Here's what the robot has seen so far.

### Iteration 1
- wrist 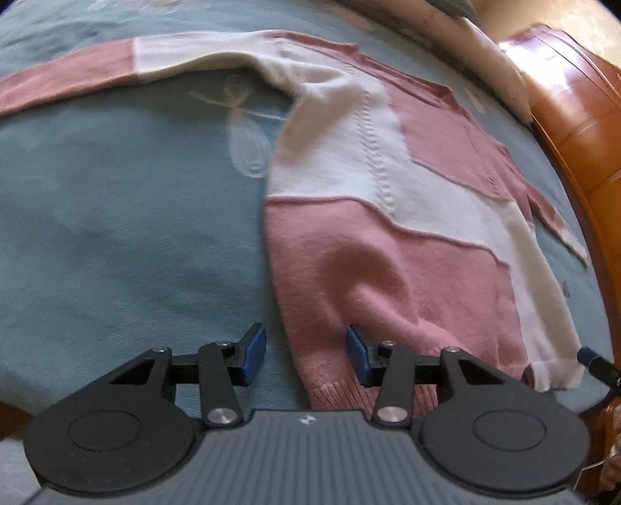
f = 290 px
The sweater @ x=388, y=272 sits 17.1cm from the camera.
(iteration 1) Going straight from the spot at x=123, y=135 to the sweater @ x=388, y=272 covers 21.2cm.
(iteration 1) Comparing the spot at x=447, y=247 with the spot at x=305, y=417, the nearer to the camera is the spot at x=305, y=417.

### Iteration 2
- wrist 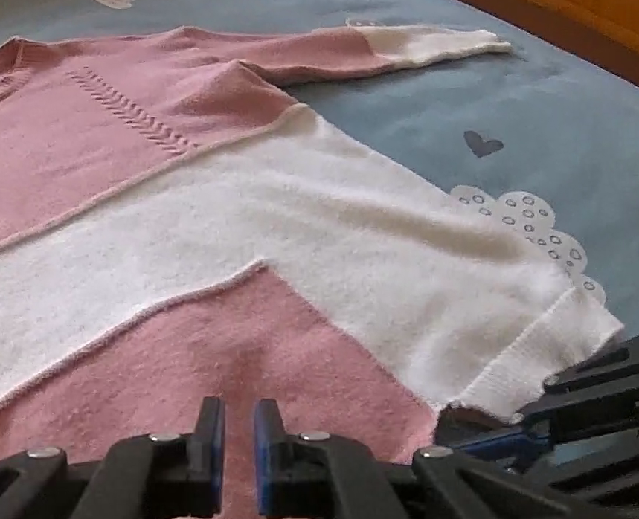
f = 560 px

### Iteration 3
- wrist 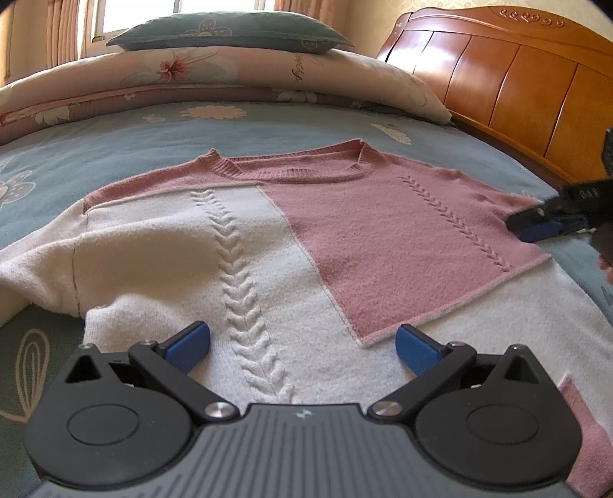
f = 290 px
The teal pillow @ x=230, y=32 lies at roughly 59.2cm from the camera.
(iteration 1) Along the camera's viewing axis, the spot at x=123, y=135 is 16.9cm out.
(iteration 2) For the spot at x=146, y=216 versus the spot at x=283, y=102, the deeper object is the spot at x=283, y=102.

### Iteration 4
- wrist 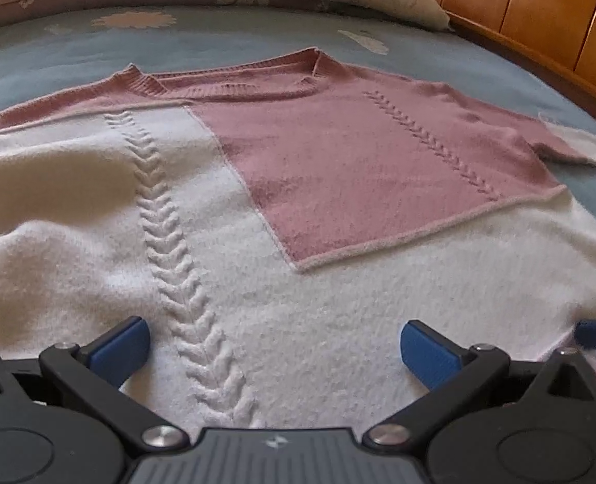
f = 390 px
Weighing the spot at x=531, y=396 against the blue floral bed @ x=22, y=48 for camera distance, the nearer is the spot at x=531, y=396.
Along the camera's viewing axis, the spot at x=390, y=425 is 6.5cm out.
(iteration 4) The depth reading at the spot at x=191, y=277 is 16.7cm.
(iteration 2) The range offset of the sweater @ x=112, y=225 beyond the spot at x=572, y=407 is 9.9cm.

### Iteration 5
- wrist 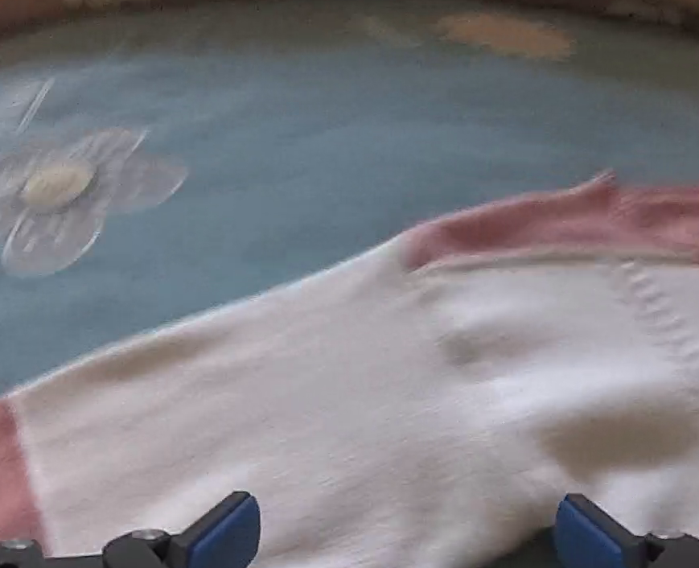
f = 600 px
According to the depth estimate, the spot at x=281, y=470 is 19.7cm from the camera.
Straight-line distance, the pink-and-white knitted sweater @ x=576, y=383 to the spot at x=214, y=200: 22.2cm.
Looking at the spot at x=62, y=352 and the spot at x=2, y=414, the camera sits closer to the spot at x=2, y=414.
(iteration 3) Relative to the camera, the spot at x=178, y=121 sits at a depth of 46.5cm.
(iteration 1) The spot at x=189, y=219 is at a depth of 16.4cm.
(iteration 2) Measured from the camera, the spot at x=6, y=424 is 19.3cm away.
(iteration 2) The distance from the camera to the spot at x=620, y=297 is 33.3cm.
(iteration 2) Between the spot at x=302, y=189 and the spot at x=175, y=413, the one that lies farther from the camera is the spot at x=302, y=189.
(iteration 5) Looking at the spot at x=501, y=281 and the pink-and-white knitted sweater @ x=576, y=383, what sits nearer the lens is the pink-and-white knitted sweater @ x=576, y=383.
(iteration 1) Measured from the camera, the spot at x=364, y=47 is 43.0cm away.
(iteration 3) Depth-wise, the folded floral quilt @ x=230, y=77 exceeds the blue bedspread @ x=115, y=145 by 26.1cm.
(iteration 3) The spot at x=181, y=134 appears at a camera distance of 39.9cm.
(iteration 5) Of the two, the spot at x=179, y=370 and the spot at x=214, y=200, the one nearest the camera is the spot at x=179, y=370.
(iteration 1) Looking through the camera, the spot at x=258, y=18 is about 34.0cm away.
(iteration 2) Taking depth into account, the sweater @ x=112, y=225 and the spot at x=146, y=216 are 2.1cm apart.
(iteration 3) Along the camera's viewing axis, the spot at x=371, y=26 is 151.6cm out.
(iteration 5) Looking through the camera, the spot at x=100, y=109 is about 44.8cm away.
